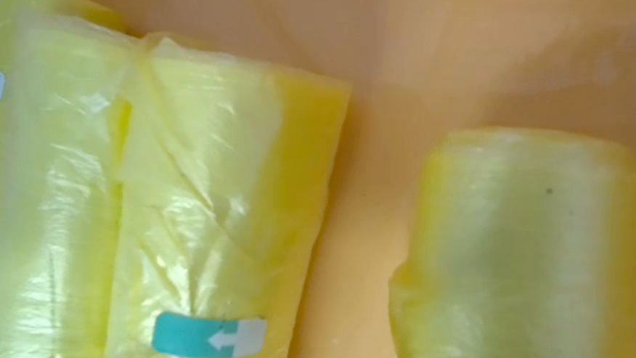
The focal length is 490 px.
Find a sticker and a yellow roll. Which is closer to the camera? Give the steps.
Sticker: pixel (183, 336), depth ≈ 12.9 cm
Yellow roll: pixel (517, 290), depth ≈ 9.9 cm
Comparison: 9.9 < 12.9
Closer: yellow roll
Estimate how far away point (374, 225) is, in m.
0.16
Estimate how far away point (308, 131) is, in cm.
14.0
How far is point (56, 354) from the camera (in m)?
0.15
